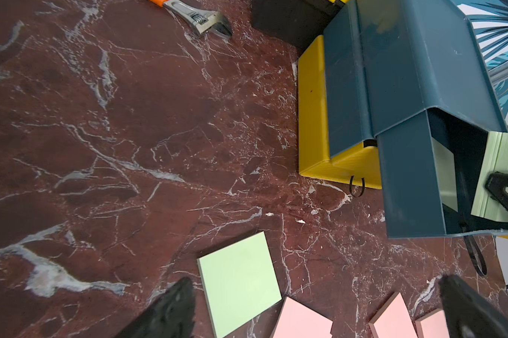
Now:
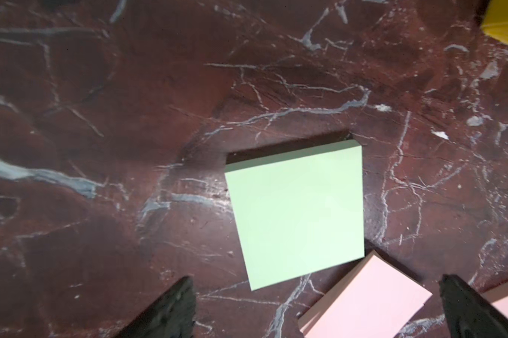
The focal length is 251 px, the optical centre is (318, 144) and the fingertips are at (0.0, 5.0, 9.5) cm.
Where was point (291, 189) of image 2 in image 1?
[233, 262]
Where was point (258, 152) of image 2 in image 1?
[213, 248]
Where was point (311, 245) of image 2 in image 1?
[249, 298]
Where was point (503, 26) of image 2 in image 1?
[304, 171]
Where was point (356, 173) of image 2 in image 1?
[265, 249]
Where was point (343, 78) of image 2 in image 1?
[248, 205]
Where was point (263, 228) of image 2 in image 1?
[221, 290]
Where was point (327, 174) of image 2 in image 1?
[250, 251]
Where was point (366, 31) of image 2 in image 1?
[253, 184]
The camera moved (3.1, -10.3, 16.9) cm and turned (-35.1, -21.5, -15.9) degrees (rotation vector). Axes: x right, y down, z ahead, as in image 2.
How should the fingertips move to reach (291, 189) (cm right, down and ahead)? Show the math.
In image 1: (233, 262)
Lens distortion: small, but non-square pixels can throw off triangulation
Depth by eye ≈ 14.5 cm
Right of the camera ≈ -1.5 cm
Down from the camera ≈ 2.4 cm
From the fingertips = (right, down, depth) − fingertips = (-1.5, 2.4, 14.5) − (0.0, 5.0, 9.5) = (-1.5, -2.6, 5.0) cm
Between the fingers? no
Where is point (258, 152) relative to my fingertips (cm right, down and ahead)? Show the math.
In image 1: (213, 248)
Lens distortion: small, but non-square pixels can throw off triangulation
Depth by eye ≈ 14.2 cm
Right of the camera = (x − centre x) × depth ÷ focal length = (258 − 318) × 14.2 ÷ 251 = -3.4 cm
Down from the camera = (y − centre y) × depth ÷ focal length = (152 − 144) × 14.2 ÷ 251 = 0.5 cm
From the fingertips = (right, down, depth) − fingertips = (-3.4, 0.5, 14.2) − (0.0, 5.0, 9.5) = (-3.4, -4.5, 4.7) cm
Between the fingers? no
